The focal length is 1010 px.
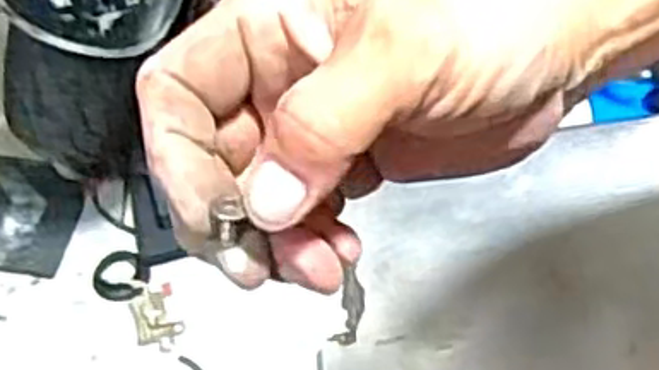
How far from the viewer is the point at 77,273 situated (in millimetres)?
730

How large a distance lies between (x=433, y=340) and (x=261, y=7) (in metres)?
0.388

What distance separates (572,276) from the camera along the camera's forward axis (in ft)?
2.161

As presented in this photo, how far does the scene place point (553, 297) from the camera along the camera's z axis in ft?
2.143

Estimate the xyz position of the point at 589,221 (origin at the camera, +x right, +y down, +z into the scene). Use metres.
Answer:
(0.176, 0.025, 0.678)

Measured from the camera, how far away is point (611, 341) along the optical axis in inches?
24.69

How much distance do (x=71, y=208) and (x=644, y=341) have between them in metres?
0.412

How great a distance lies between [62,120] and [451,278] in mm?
269

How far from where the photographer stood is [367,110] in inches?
10.79

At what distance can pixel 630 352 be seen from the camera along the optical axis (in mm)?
620

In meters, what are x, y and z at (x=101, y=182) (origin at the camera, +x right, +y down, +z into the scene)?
(-0.173, -0.001, 0.780)

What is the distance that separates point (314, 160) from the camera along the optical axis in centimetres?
27.6

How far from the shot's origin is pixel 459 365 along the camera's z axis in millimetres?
638

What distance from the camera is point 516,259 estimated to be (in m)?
0.671

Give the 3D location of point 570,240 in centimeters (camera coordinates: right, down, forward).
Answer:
(16.2, 3.7, 67.3)
